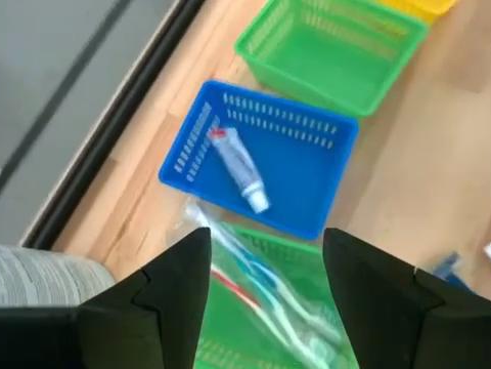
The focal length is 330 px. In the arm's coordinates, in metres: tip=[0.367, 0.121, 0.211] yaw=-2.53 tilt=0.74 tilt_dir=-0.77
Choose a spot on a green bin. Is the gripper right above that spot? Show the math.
Green bin: pixel (267, 318)
Spot straight below the gripper: (288, 289)
Gap right in the picture ≈ -0.019 m
Gap up in the picture ≈ -0.021 m
Picture right, in the arm's axes = (cos(yaw), sin(yaw)) = (cos(-2.53), sin(-2.53)) = (-0.819, -0.574)
Picture up, in the arm's axes = (-sin(yaw), cos(yaw)) = (0.574, -0.819)
Move = gap right * picture right + gap up * picture up = -0.019 * (-0.819, -0.574) + (-0.021) * (0.574, -0.819) = (0.004, 0.028) m
Target = tip + move = (0.367, 0.121) + (0.004, 0.028) = (0.371, 0.149) m
Distance to move = sqrt(0.004^2 + 0.028^2) = 0.028 m
Lined up (within 0.02 m)? 0.028 >= 0.02, so no
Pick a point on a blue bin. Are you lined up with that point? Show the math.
Blue bin: pixel (308, 178)
Spot straight below the gripper: (288, 289)
Gap right in the picture ≈ 0.024 m
Gap up in the picture ≈ 0.109 m
Picture right, in the arm's axes = (cos(yaw), sin(yaw)) = (cos(-2.53), sin(-2.53)) = (-0.819, -0.574)
Picture up, in the arm's axes = (-sin(yaw), cos(yaw)) = (0.574, -0.819)
Move = gap right * picture right + gap up * picture up = 0.024 * (-0.819, -0.574) + 0.109 * (0.574, -0.819) = (0.043, -0.103) m
Target = tip + move = (0.367, 0.121) + (0.043, -0.103) = (0.410, 0.018) m
Distance to move = sqrt(0.043^2 + (-0.103)^2) = 0.112 m
Lined up (within 0.02 m)? 0.112 >= 0.02, so no
